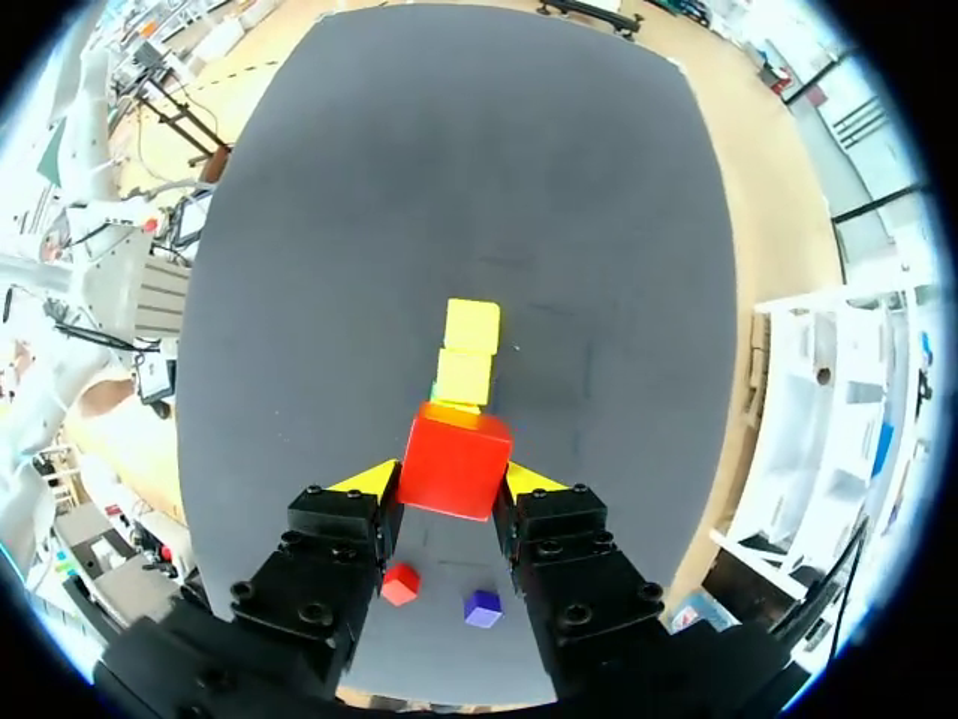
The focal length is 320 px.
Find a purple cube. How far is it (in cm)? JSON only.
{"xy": [484, 607], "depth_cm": 24.4}
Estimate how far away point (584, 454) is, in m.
0.275
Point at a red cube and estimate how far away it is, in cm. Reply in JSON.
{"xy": [457, 450], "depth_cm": 9.0}
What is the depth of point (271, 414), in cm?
27.6
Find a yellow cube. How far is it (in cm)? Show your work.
Location: (470, 321)
Opposite edges: (447, 323), (499, 329)
Apparent size = sqrt((499 - 447)^2 + (329 - 323)^2) = 52 px
True size: about 3.1 cm
Distance = focal length * true size / apparent size = 320 * 3.1 / 52 = 19.1 cm
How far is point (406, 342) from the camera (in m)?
0.277
